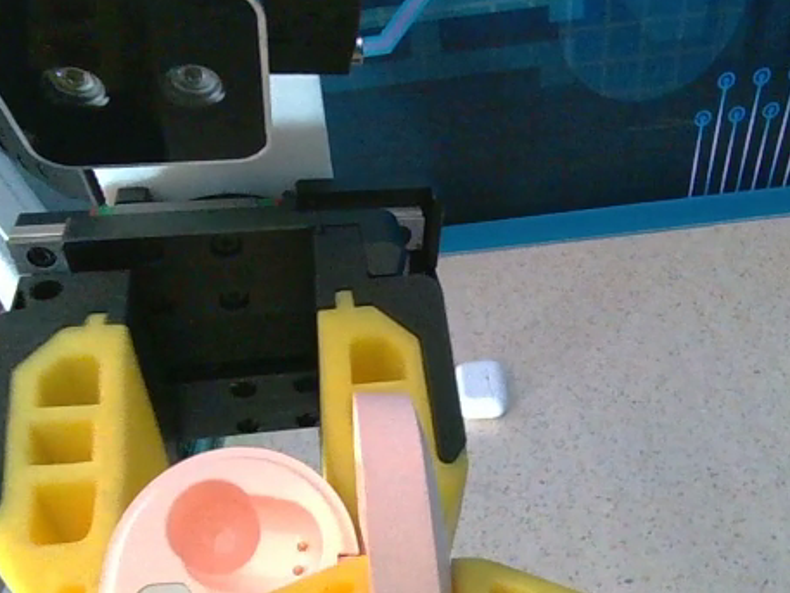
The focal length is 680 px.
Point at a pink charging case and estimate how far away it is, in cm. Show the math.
Pixel: (239, 522)
Edges: (99, 589), (325, 481)
Size in pixels = √((325 - 99)² + (589 - 481)²) = 250 px
Actual size ≈ 3.8 cm
Distance from the camera = focal length × actual size / size in pixels = 680 × 3.8 / 250 = 10.3 cm
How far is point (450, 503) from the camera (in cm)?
11.8
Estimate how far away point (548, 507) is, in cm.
49.4
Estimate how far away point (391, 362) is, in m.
0.13
